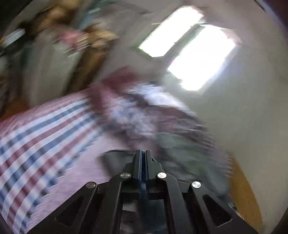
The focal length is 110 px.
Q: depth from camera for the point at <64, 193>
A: 0.211 m.
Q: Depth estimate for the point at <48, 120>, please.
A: Maybe 0.343 m.
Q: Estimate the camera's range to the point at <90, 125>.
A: 0.526 m, roughly.
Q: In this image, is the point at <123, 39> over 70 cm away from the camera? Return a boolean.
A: true
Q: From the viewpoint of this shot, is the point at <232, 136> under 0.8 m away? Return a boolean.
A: false
